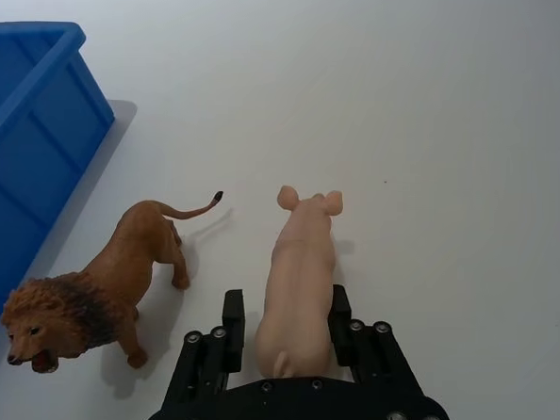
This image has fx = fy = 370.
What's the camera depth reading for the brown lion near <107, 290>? 14.9 centimeters
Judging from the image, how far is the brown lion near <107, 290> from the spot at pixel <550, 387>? 19.1 centimeters
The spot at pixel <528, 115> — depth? 24.9 centimeters
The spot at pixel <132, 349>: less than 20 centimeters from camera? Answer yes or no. yes
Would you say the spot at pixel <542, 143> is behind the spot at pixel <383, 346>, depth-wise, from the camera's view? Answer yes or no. yes
